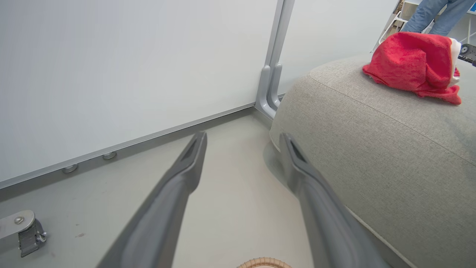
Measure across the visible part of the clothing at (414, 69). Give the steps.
True size ≈ 10.0 cm
Edges: (410, 91), (422, 33)
Size in pixels = √((422 - 410)² + (91 - 33)²) = 59 px
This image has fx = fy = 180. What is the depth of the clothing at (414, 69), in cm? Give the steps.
Depth = focal length × true size / size in pixels = 180 × 10.0 / 59 = 30.5 cm
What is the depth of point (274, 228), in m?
0.458
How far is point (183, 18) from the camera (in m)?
0.418
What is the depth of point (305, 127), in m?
0.420
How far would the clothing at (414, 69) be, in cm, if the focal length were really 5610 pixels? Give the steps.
Depth = focal length × true size / size in pixels = 5610 × 10.0 / 59 = 950.8 cm
